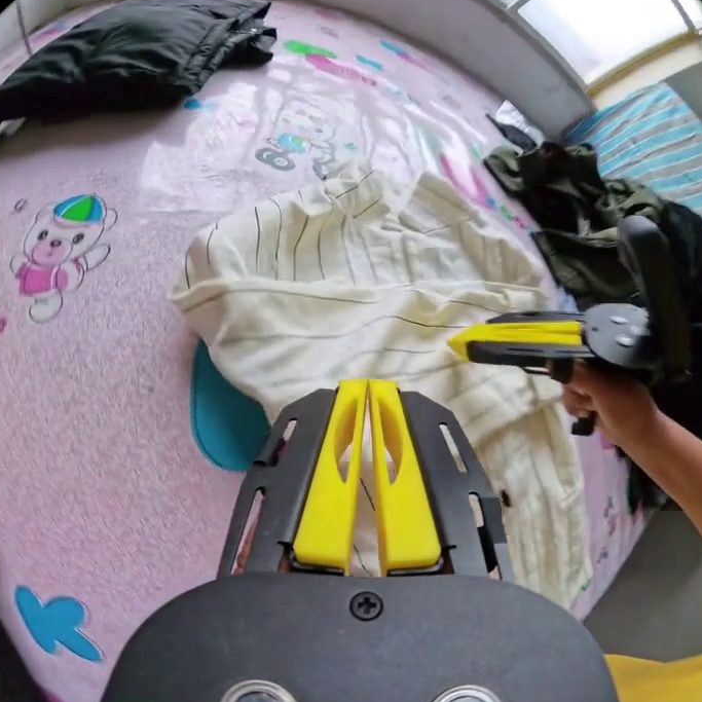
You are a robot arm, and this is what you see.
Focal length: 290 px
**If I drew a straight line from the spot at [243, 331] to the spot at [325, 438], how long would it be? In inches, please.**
Approximately 4.4 inches

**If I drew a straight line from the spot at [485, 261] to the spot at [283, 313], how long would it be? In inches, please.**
Approximately 11.5 inches

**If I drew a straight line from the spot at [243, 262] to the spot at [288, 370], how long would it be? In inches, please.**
Approximately 3.1 inches

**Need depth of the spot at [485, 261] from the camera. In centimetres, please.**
Approximately 35.5 centimetres

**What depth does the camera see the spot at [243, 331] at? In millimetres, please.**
Approximately 175 millimetres

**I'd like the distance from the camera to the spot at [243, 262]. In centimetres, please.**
Approximately 18.5 centimetres

